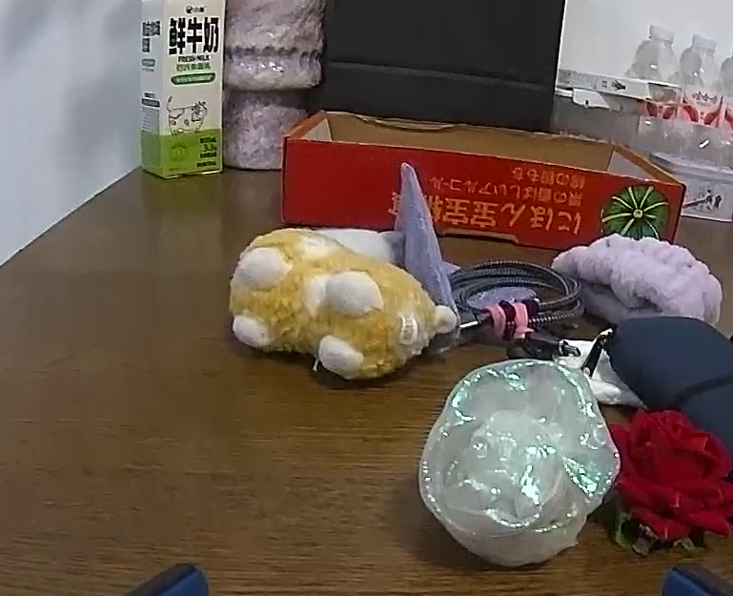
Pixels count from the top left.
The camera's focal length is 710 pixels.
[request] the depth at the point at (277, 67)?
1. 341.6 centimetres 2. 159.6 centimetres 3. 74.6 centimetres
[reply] 3.
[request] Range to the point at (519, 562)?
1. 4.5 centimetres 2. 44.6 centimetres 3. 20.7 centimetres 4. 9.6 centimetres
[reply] 3.
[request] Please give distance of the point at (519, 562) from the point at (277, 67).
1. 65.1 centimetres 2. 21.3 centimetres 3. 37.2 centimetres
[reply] 1.
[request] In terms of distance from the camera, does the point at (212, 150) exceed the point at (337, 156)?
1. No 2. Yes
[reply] 2.
